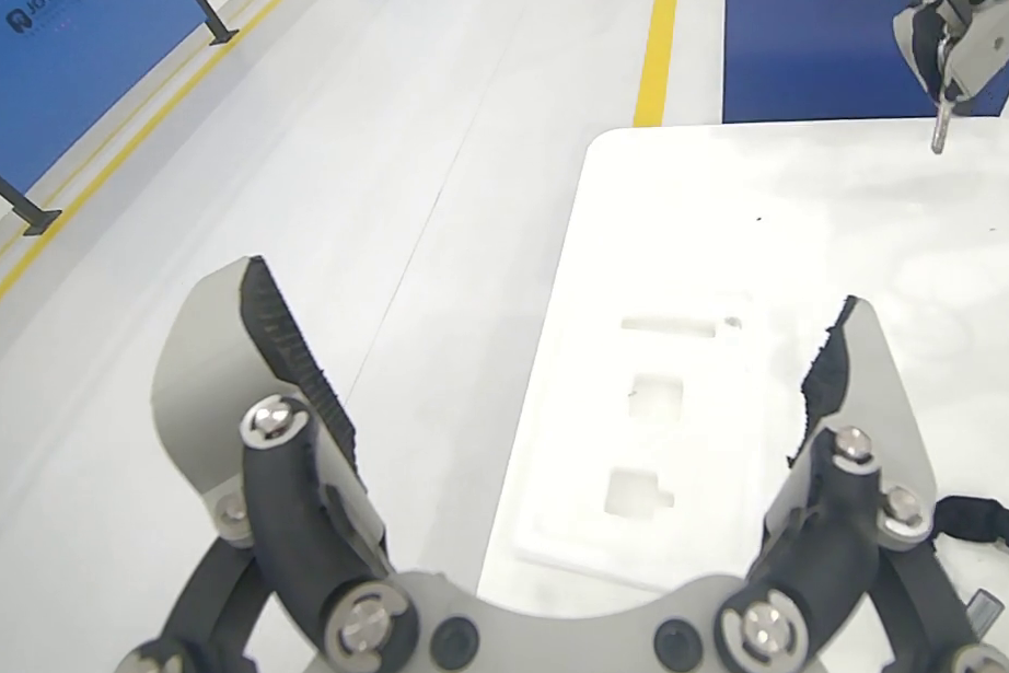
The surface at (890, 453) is sixteen inches above the table.
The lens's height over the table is nineteen inches.
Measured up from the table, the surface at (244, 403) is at seventeen inches.
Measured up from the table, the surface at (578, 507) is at one inch.
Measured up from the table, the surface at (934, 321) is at zero inches.
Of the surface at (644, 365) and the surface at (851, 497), the surface at (851, 497) is higher.
